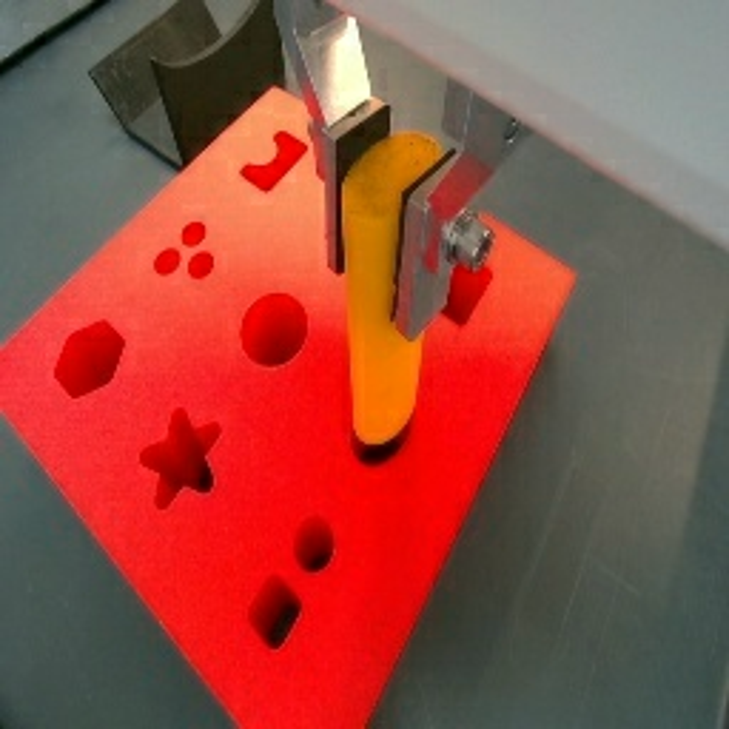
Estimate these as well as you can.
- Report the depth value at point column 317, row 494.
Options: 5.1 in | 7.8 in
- 7.8 in
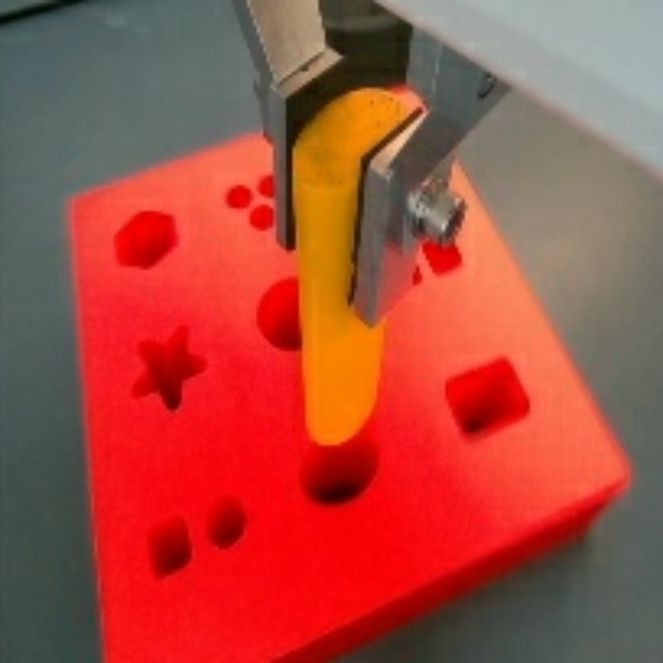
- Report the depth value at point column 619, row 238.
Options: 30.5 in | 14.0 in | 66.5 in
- 14.0 in
